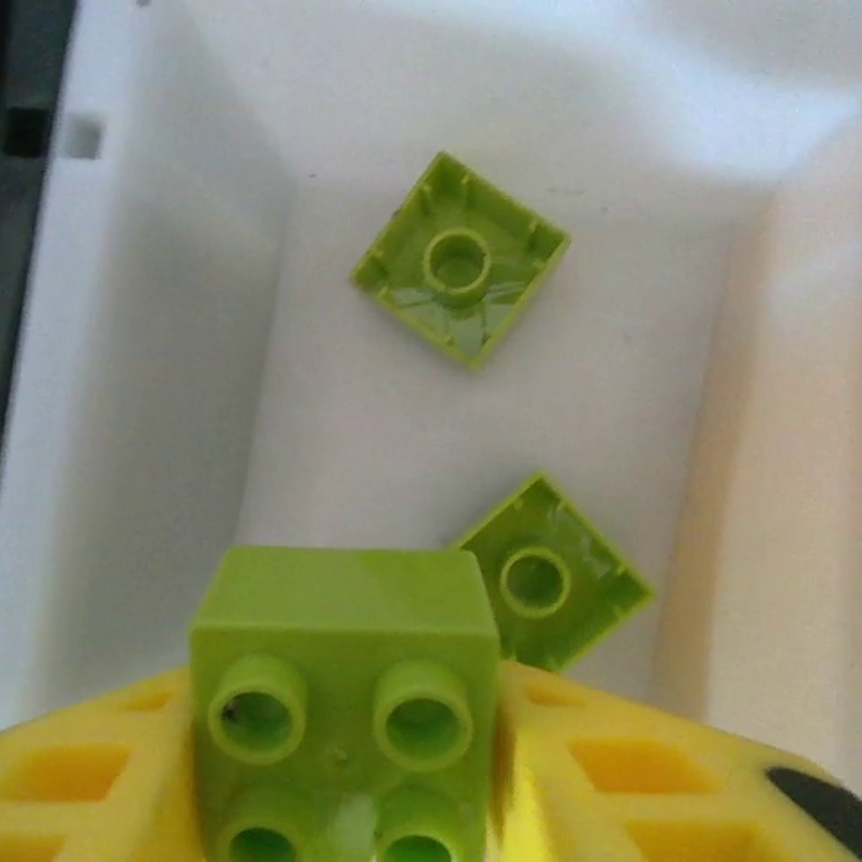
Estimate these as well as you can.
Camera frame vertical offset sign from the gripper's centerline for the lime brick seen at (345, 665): up
